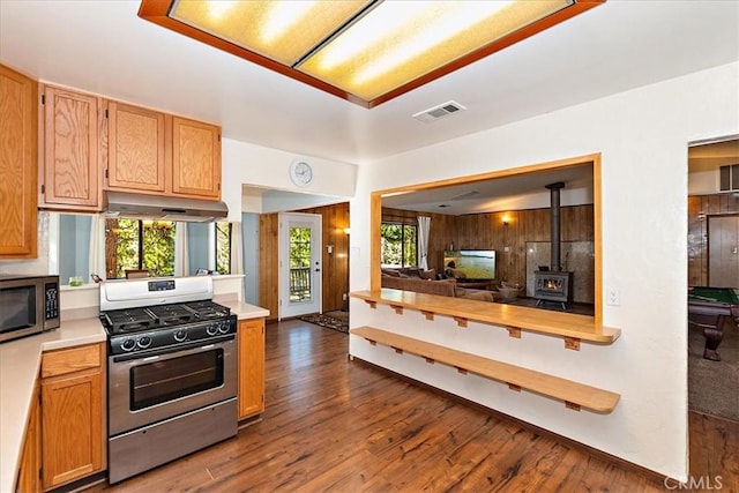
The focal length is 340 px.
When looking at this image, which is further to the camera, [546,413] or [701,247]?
[701,247]

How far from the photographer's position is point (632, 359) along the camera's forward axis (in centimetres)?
221

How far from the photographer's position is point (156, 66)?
1.87m

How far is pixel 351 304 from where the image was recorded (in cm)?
432

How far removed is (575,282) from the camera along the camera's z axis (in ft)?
25.7

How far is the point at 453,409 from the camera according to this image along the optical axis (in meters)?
3.05

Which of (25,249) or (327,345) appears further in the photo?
(327,345)

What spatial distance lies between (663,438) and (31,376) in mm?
3351

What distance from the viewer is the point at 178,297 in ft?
9.12

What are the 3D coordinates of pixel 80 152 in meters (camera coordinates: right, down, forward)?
(-1.90, -0.61, 2.24)

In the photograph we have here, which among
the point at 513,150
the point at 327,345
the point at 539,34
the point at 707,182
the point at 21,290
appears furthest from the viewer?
the point at 707,182

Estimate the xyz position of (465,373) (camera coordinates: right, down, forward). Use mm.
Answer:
(880, 1160, 3119)

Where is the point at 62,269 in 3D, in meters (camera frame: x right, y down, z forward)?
(-2.15, 0.16, 2.39)

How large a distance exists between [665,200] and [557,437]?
1799 millimetres

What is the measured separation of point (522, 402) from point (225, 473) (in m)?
2.22

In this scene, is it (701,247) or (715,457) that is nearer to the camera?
(715,457)

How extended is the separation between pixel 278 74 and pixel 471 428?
2.87 metres

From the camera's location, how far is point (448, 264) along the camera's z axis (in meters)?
9.71

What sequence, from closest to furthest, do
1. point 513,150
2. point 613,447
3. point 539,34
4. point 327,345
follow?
point 539,34, point 613,447, point 513,150, point 327,345

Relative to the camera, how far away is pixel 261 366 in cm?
273

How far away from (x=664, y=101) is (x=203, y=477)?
3637 millimetres

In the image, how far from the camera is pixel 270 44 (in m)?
1.65

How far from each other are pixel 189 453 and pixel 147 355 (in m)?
0.76
